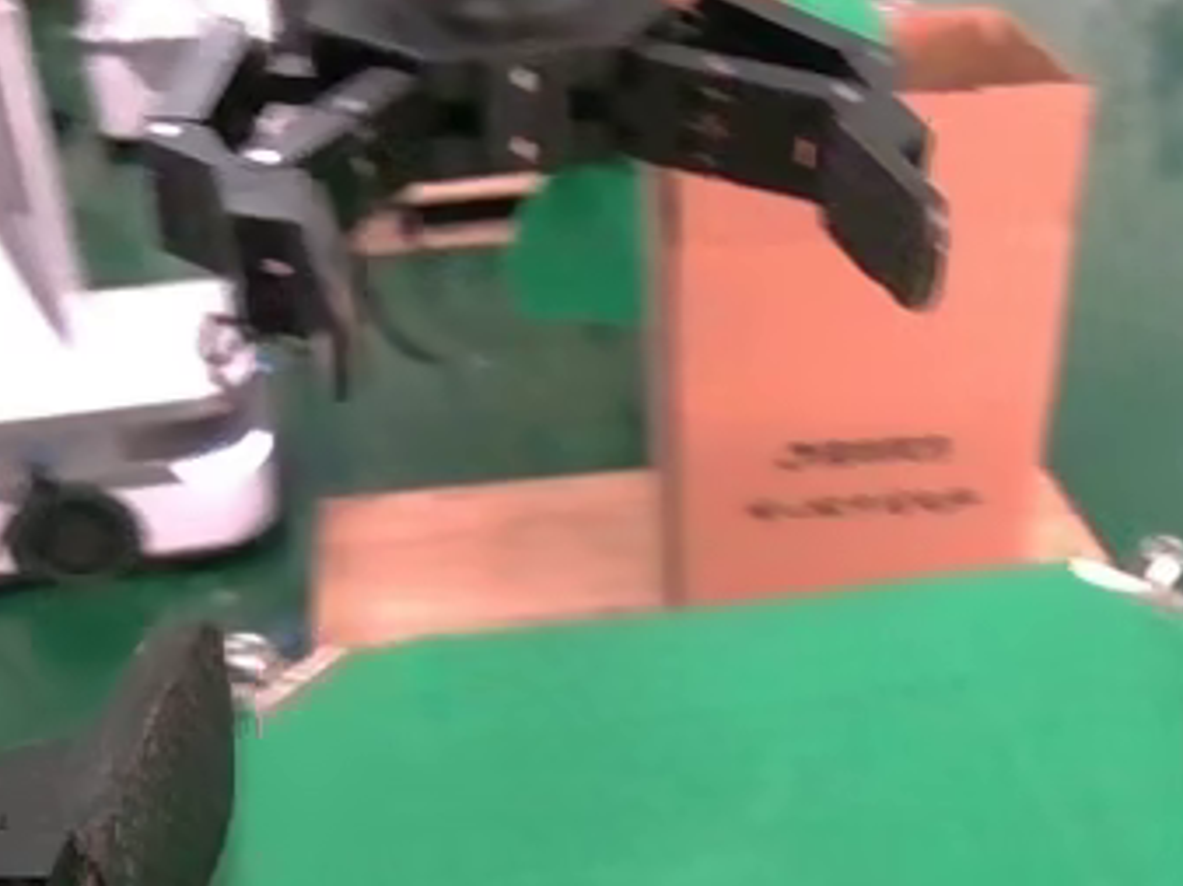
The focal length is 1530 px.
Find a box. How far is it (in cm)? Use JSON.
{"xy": [852, 414], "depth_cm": 157.6}
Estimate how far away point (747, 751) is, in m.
0.871
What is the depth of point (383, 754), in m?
0.884
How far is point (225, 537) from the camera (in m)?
2.381
